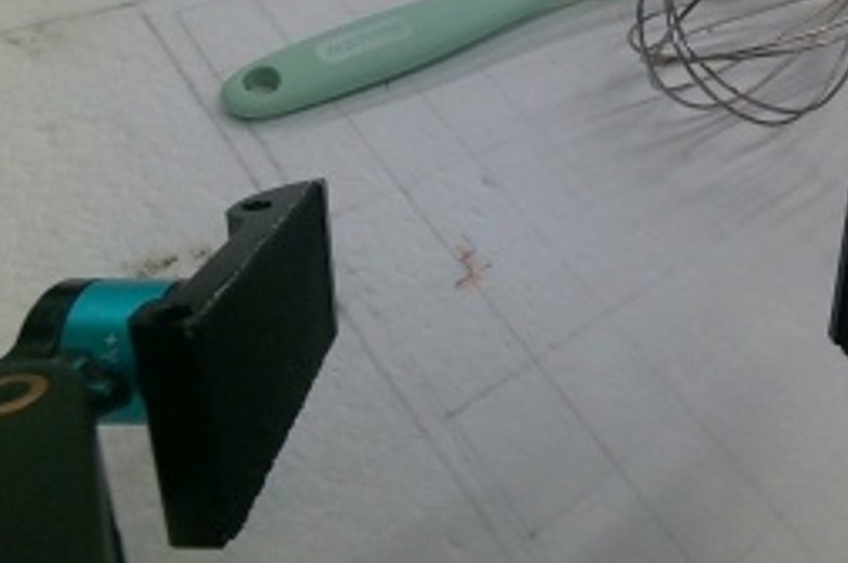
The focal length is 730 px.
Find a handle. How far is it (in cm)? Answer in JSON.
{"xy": [367, 51], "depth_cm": 16.8}
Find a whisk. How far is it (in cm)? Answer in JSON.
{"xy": [806, 15], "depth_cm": 24.0}
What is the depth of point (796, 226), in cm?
17.6
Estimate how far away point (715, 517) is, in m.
0.125
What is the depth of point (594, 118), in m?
0.184
